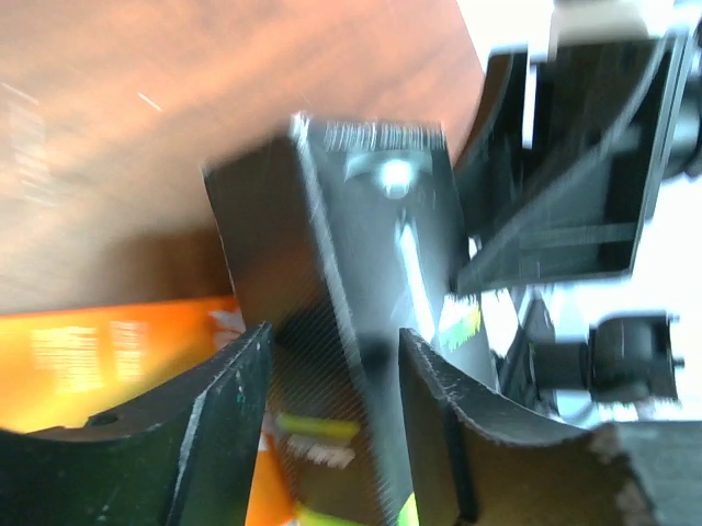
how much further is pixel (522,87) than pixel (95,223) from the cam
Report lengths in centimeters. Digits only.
3.8
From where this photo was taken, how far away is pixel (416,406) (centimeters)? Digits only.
10.6
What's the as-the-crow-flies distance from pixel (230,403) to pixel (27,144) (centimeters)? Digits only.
14.6
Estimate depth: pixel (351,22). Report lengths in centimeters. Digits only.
34.8
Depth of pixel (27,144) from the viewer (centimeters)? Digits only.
16.7
